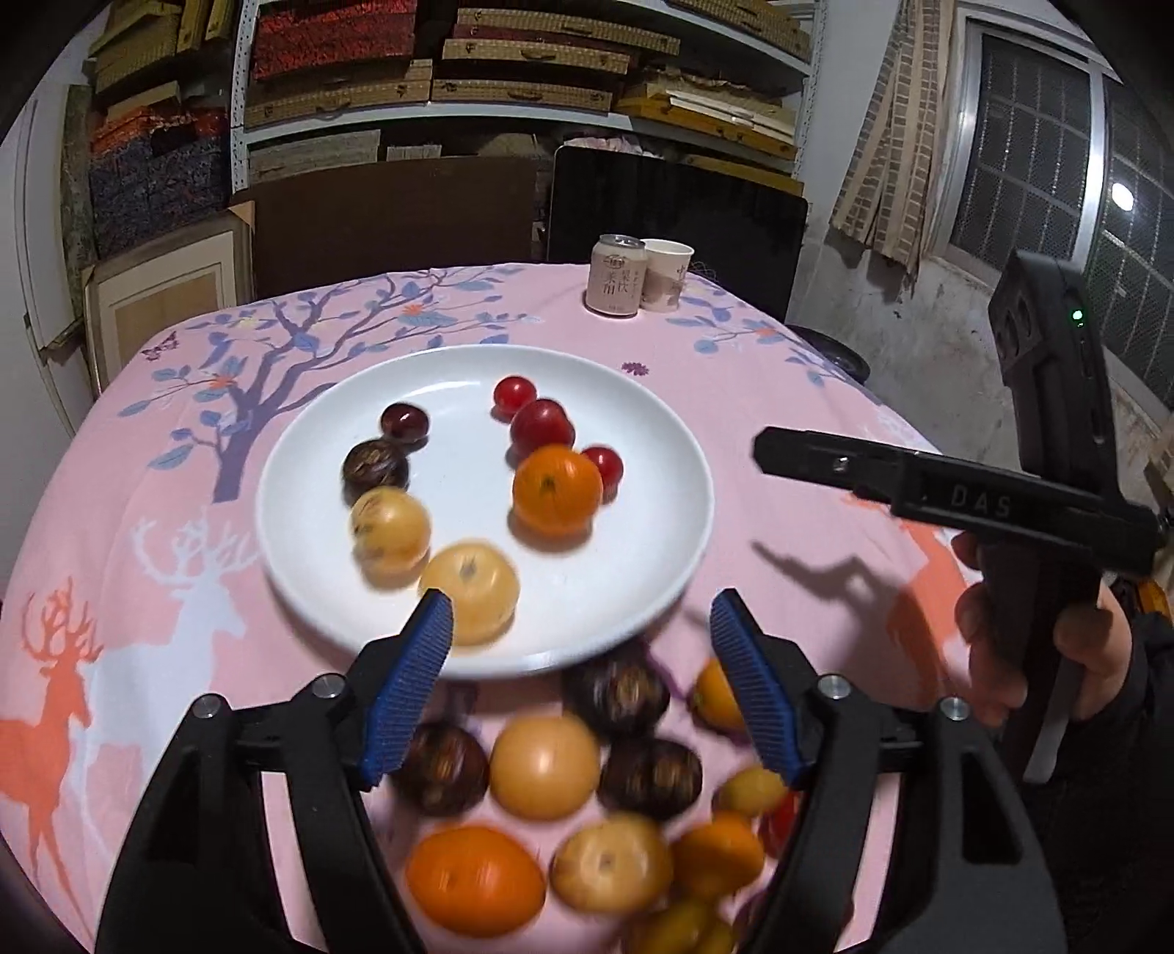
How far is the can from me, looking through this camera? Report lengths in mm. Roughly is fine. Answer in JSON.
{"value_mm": 456}
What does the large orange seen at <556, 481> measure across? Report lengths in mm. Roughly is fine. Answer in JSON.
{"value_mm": 44}
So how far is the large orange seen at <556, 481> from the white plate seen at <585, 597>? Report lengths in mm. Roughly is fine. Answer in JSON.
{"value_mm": 58}
